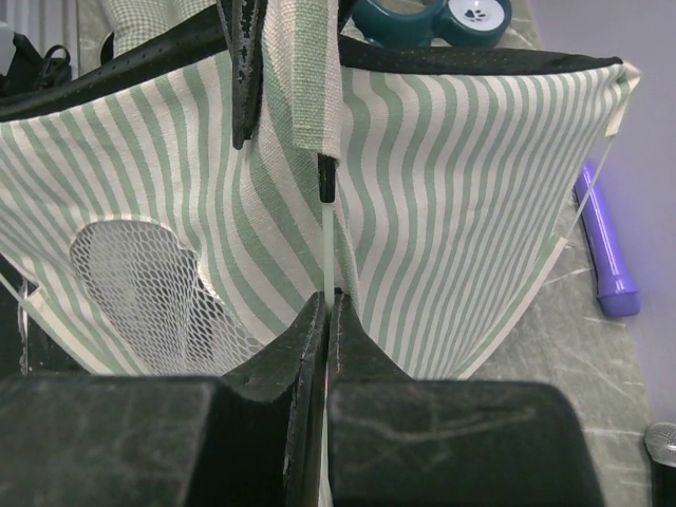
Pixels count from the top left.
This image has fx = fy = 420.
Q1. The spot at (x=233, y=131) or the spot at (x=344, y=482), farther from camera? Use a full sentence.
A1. Comparing the spot at (x=233, y=131) with the spot at (x=344, y=482), the object at greater depth is the spot at (x=233, y=131).

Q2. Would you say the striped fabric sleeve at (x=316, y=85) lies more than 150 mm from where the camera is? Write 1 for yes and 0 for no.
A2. 0

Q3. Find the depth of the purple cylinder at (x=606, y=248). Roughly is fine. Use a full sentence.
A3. The purple cylinder at (x=606, y=248) appears at a camera distance of 578 mm.

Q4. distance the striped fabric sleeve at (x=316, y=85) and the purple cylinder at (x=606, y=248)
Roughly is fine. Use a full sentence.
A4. The segment joining the striped fabric sleeve at (x=316, y=85) and the purple cylinder at (x=606, y=248) has a length of 603 mm.

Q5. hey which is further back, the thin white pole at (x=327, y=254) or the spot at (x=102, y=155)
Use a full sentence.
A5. Of the thin white pole at (x=327, y=254) and the spot at (x=102, y=155), the more distant from the viewpoint is the spot at (x=102, y=155).

